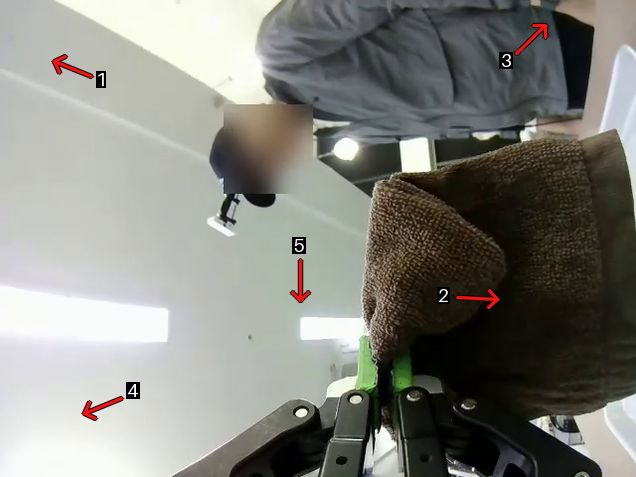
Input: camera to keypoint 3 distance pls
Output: 1.3 feet.
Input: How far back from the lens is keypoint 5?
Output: 9.1 feet.
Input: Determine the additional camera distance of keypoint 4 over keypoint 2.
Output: 3.9 feet.
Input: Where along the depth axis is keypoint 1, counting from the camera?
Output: 4.2 feet.
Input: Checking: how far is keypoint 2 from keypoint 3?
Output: 1.8 feet.
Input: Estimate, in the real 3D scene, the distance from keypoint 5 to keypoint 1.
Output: 7.6 feet.
